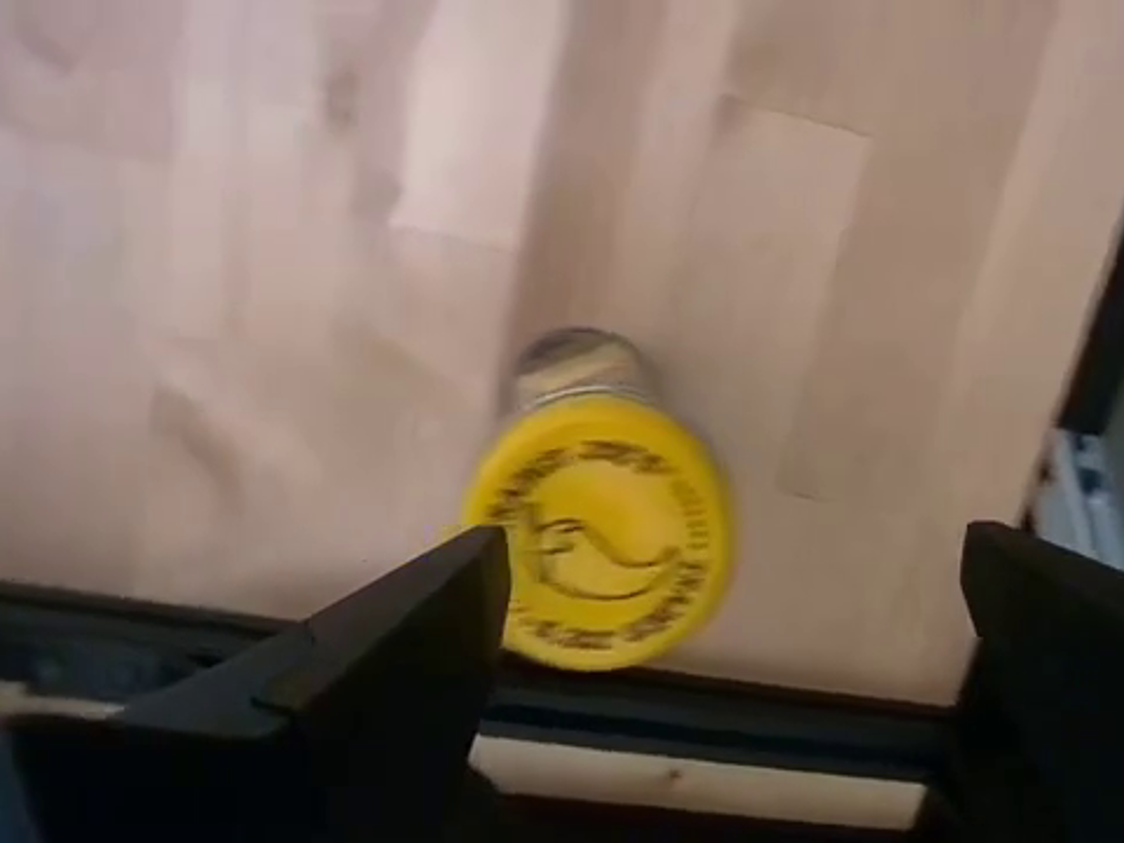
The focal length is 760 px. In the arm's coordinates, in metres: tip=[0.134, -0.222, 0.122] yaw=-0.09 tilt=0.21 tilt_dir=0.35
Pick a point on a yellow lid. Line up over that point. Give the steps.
Yellow lid: pixel (598, 488)
Going straight down, the gripper lands at: (691, 511)
Error right in the image ≈ -0.015 m
Error up in the image ≈ 0.005 m
Image right, in the arm's axes = (cos(yaw), sin(yaw)) = (cos(-0.09), sin(-0.09)) = (0.996, -0.090)
Image up, in the arm's axes = (-sin(yaw), cos(yaw)) = (0.090, 0.996)
Move = error right × image right + error up × image up = -0.015 × (0.996, -0.090) + 0.005 × (0.090, 0.996) = (-0.014, 0.006) m
Target = tip + move = (0.134, -0.222) + (-0.014, 0.006) = (0.120, -0.216) m
Length of the move = √((-0.014)² + 0.006²) = 0.015 m
Lined up already (within 0.02 m)? 0.015 < 0.02, so yes
